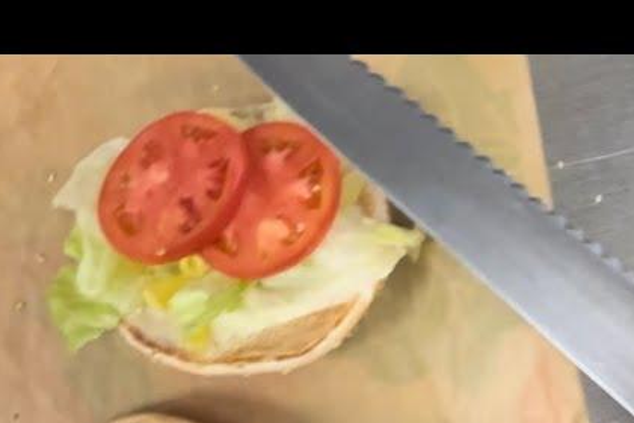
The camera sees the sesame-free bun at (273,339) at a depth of 0.621 metres.
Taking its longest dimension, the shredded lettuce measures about 0.137 metres.
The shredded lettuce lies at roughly 0.611 metres from the camera.
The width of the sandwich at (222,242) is 0.133 metres.
